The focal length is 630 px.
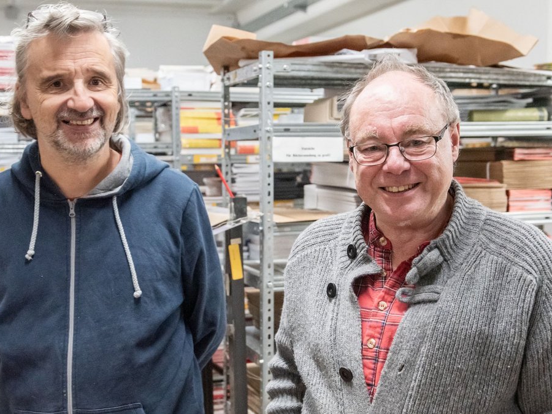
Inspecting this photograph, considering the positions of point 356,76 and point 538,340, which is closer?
point 538,340

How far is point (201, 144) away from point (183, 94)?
0.42m

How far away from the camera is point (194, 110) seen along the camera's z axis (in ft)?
15.2

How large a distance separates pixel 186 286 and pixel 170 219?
0.65 feet

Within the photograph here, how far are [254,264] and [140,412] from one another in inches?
49.9

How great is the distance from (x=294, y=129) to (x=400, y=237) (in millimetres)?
1164

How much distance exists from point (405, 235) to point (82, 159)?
0.80m

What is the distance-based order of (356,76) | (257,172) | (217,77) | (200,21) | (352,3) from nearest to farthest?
(356,76) < (257,172) < (217,77) < (352,3) < (200,21)

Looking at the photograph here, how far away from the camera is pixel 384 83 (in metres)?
1.27

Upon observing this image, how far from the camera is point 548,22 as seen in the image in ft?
13.0

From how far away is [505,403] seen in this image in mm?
1163

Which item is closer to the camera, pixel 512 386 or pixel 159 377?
pixel 512 386

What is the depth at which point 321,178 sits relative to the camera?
2.79m

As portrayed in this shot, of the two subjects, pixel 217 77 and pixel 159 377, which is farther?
pixel 217 77

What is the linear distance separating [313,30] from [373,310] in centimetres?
594

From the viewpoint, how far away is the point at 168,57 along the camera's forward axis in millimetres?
7929

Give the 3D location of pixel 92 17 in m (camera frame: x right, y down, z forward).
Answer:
(-0.47, -0.48, 1.59)

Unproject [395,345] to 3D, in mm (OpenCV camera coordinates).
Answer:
(226, 261, 1184)

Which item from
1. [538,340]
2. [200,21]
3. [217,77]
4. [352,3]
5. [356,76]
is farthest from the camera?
[200,21]

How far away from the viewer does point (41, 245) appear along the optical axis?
1.53 m

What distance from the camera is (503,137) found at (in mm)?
3530

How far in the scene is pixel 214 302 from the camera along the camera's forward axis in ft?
5.81

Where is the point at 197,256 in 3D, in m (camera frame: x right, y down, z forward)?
(-0.21, 0.13, 1.67)
